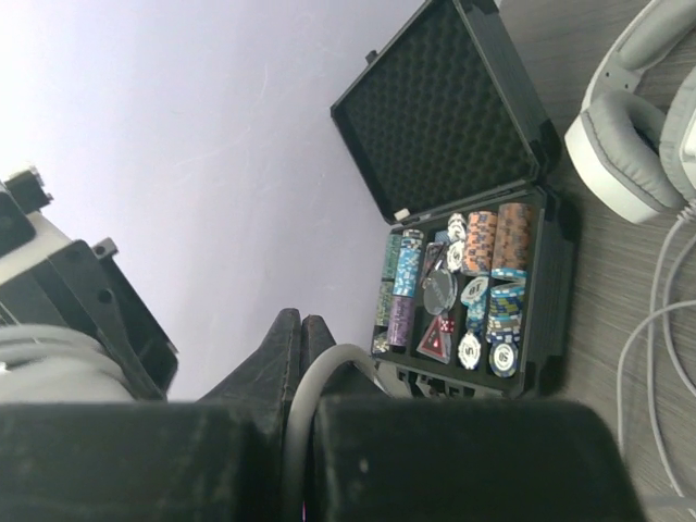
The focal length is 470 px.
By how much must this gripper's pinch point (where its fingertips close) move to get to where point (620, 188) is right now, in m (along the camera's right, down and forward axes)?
(0.211, -0.072, 0.206)

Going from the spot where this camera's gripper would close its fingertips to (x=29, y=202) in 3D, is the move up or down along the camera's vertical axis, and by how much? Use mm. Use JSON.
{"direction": "up", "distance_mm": 55}

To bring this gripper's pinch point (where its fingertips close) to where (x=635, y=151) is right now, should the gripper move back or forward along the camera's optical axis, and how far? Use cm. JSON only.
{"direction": "forward", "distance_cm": 19.4}

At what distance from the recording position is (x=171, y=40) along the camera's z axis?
65.6 centimetres

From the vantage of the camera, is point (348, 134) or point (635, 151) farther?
point (348, 134)

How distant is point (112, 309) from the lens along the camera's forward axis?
0.834ft

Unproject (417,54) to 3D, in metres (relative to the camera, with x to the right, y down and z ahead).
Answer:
(0.079, -0.238, 0.552)

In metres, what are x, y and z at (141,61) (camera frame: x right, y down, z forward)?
(-0.295, -0.286, 0.652)

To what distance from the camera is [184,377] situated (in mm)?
803

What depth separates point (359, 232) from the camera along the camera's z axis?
82.9 cm

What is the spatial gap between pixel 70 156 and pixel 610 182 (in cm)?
67.4

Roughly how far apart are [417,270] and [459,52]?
0.916 ft

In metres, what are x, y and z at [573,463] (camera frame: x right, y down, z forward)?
(0.015, 0.014, 0.033)

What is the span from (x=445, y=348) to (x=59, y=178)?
1.942 ft

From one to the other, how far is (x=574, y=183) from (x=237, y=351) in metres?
0.589

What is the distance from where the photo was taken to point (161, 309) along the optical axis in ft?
2.493

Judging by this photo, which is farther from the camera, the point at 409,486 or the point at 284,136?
the point at 284,136

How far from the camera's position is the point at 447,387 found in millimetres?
566

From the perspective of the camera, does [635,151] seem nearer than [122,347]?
No

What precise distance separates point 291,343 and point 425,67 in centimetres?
51.6

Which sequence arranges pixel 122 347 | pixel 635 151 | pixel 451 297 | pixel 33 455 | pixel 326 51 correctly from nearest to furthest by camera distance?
pixel 33 455 → pixel 122 347 → pixel 635 151 → pixel 451 297 → pixel 326 51

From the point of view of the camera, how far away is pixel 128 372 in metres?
0.229

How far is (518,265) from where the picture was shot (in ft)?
1.546

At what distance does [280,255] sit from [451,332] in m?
0.349

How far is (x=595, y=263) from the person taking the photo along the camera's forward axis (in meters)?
0.462

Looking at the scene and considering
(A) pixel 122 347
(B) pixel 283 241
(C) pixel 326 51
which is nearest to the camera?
(A) pixel 122 347

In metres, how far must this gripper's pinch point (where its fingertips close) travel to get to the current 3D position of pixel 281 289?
0.677
